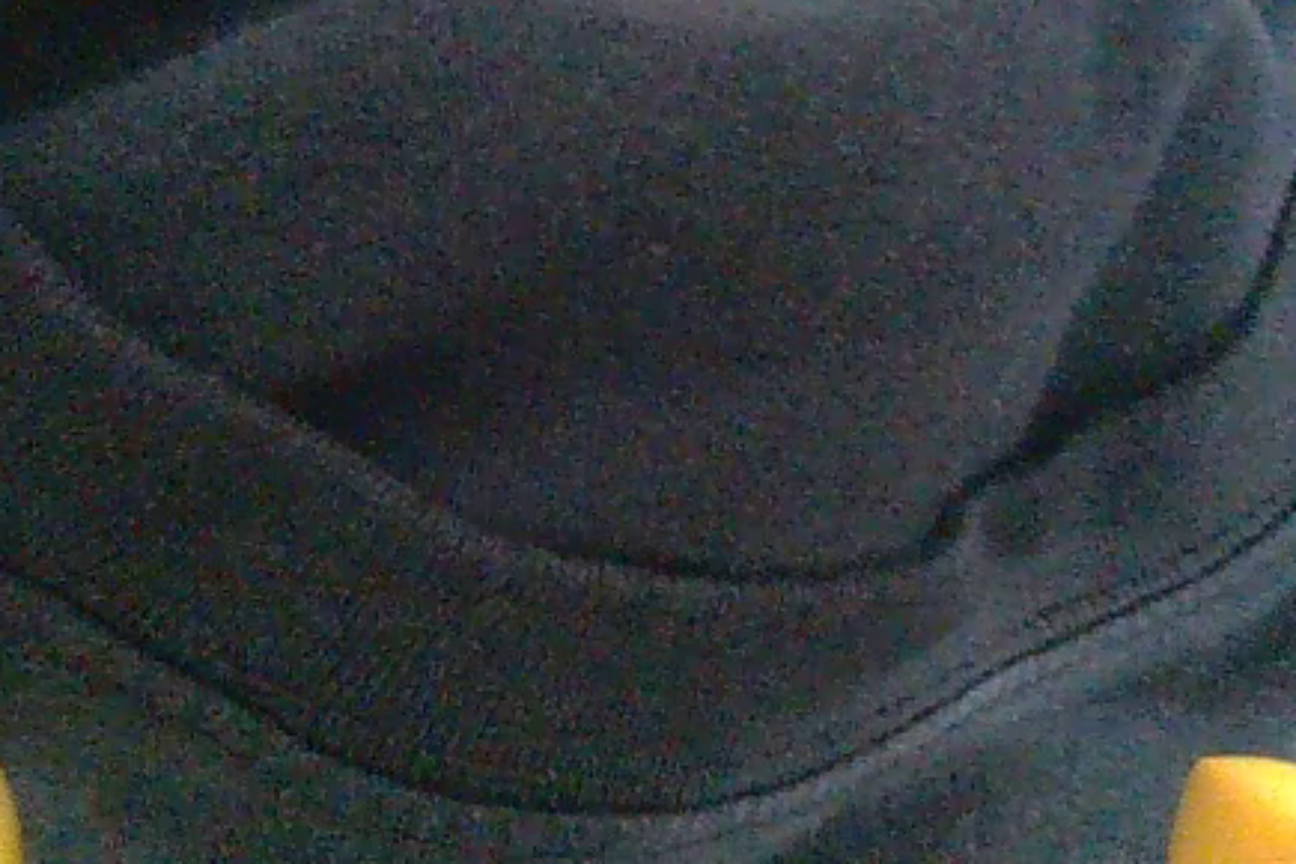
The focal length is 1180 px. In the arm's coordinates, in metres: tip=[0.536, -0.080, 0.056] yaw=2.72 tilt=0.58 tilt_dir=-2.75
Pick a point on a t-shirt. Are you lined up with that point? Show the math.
T-shirt: pixel (597, 519)
Where the gripper would land: (599, 817)
Gap right in the picture ≈ -0.001 m
Gap up in the picture ≈ 0.024 m
Picture right, in the arm's axes = (cos(yaw), sin(yaw)) = (cos(2.72), sin(2.72)) = (-0.912, 0.409)
Picture up, in the arm's axes = (-sin(yaw), cos(yaw)) = (-0.409, -0.912)
Move = gap right × picture right + gap up × picture up = -0.001 × (-0.912, 0.409) + 0.024 × (-0.409, -0.912) = (-0.009, -0.022) m
New position = tip + move = (0.536, -0.080) + (-0.009, -0.022) = (0.527, -0.102) m
Distance to move = √((-0.009)² + (-0.022)²) = 0.024 m
Lined up (within 0.02 m)? 0.024 ≥ 0.02, so no
